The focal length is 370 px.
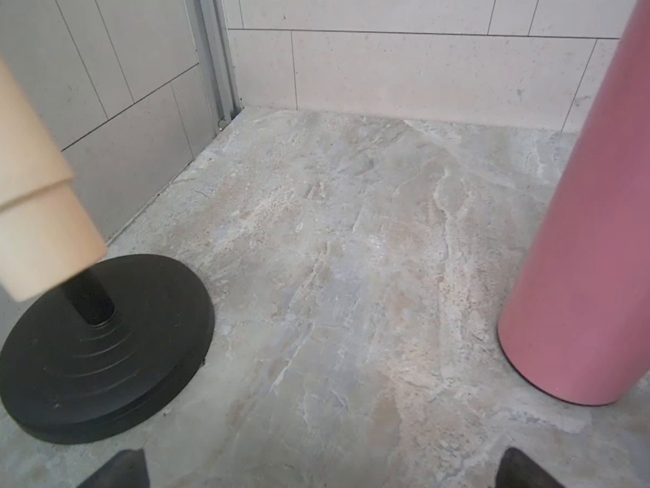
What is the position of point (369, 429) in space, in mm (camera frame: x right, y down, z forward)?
(22, 85, 177)

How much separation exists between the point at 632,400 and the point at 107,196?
1.347 feet

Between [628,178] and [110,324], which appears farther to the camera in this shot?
[110,324]

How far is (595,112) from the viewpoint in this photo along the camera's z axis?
0.14 metres

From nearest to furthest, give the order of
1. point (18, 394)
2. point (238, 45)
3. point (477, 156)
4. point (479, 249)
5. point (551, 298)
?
point (551, 298) → point (18, 394) → point (479, 249) → point (477, 156) → point (238, 45)

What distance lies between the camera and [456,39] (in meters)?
0.39

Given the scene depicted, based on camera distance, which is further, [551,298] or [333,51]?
[333,51]

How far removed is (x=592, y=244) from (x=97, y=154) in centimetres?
36.8

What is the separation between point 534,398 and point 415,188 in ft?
0.59

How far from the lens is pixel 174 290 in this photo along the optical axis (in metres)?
0.23

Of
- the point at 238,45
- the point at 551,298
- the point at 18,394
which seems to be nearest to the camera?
the point at 551,298

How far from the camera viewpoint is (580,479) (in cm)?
15.7

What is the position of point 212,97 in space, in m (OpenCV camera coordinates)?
(-0.139, -0.168, 0.453)

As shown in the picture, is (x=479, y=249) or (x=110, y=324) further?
(x=479, y=249)

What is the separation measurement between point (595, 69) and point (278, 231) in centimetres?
35.1

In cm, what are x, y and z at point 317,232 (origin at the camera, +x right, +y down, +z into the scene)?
(-0.6, -0.8, 28.2)

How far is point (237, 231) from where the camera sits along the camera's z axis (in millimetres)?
288

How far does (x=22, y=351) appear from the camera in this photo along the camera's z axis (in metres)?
0.20

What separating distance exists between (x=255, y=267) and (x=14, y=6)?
9.14 inches

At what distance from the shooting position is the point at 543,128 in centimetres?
37.8

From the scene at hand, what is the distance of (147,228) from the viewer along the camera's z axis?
0.975 ft

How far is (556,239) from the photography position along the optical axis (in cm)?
15.6

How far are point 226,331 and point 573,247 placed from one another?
18.3 centimetres
